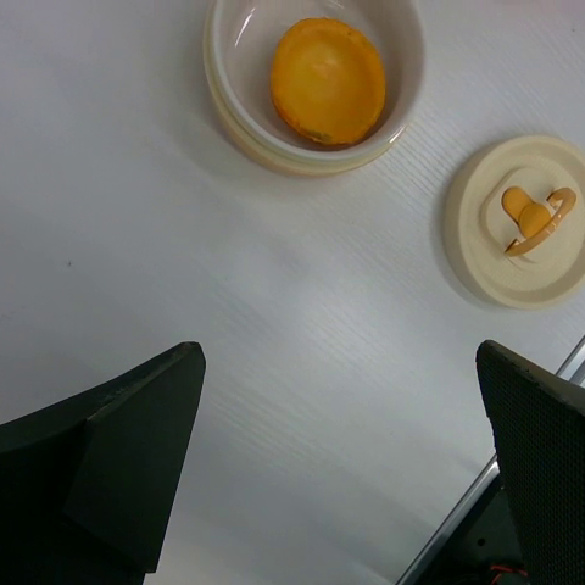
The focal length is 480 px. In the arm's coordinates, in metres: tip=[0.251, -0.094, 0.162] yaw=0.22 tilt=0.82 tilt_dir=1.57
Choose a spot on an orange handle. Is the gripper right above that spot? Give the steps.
Orange handle: at (556, 219)
Going straight down, the gripper lands at: (285, 307)
Gap right in the picture ≈ 0.168 m
Gap up in the picture ≈ 0.053 m
Picture right, in the arm's axes = (cos(yaw), sin(yaw)) = (cos(0.22), sin(0.22)) = (0.976, 0.218)
Picture up, in the arm's axes = (-sin(yaw), cos(yaw)) = (-0.218, 0.976)
Move = gap right · picture right + gap up · picture up = 0.168 · (0.976, 0.218) + 0.053 · (-0.218, 0.976) = (0.152, 0.088) m
Target = tip + move = (0.251, -0.094) + (0.152, 0.088) = (0.403, -0.006) m
Length of the move = √(0.152² + 0.088²) = 0.176 m
Lined up (within 0.02 m)? 0.176 ≥ 0.02, so no
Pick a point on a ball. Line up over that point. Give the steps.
Ball: at (327, 81)
Going straight down, the gripper lands at: (285, 307)
Gap right in the picture ≈ 0.019 m
Gap up in the picture ≈ 0.123 m
Picture right, in the arm's axes = (cos(yaw), sin(yaw)) = (cos(0.22), sin(0.22)) = (0.976, 0.218)
Picture up, in the arm's axes = (-sin(yaw), cos(yaw)) = (-0.218, 0.976)
Move = gap right · picture right + gap up · picture up = 0.019 · (0.976, 0.218) + 0.123 · (-0.218, 0.976) = (-0.008, 0.124) m
Target = tip + move = (0.251, -0.094) + (-0.008, 0.124) = (0.243, 0.030) m
Length of the move = √((-0.008)² + 0.124²) = 0.124 m
Lined up before moving (within 0.02 m)? 0.124 ≥ 0.02, so no
